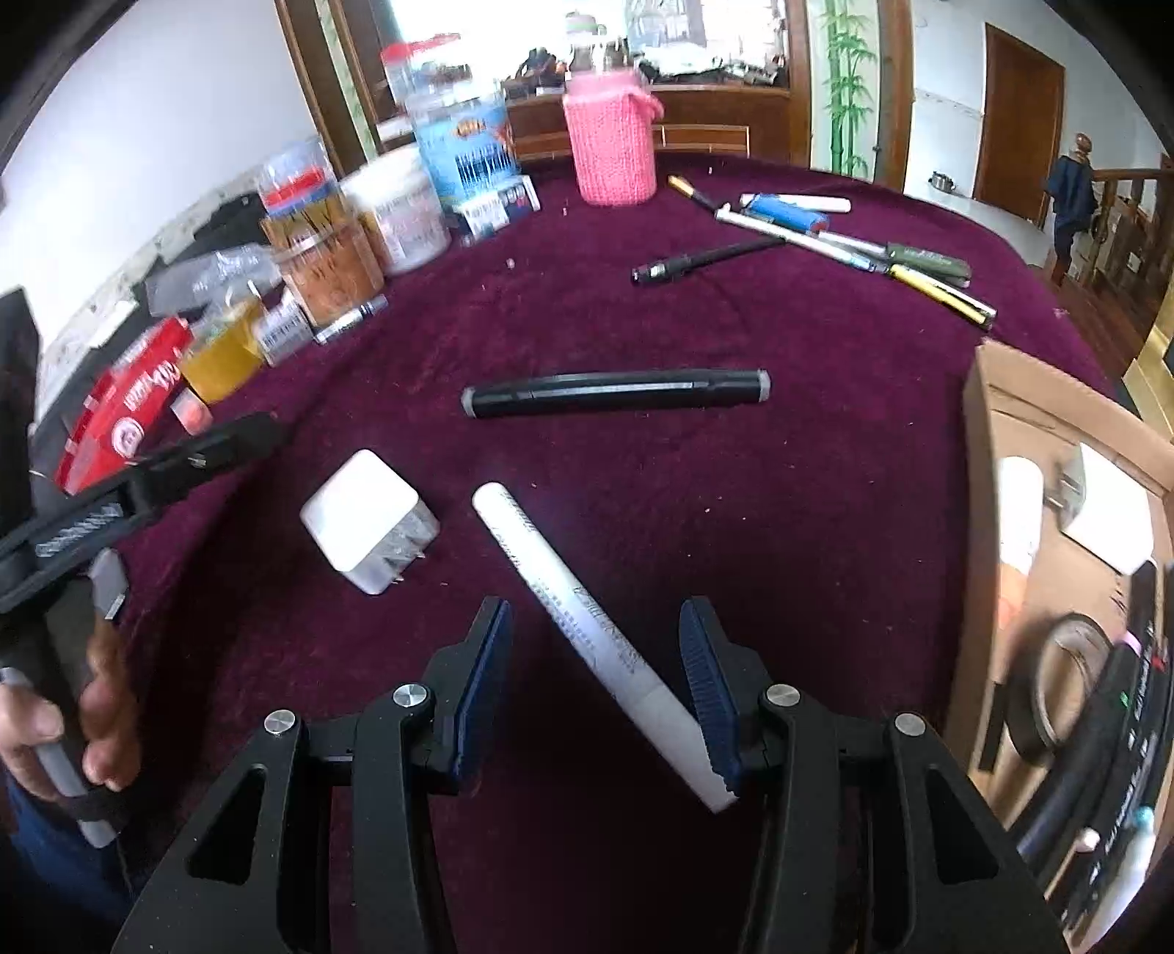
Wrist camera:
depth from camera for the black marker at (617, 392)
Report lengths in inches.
7.8
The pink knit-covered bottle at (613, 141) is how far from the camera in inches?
12.2
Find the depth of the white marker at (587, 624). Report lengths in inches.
5.4
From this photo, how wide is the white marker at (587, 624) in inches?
0.6
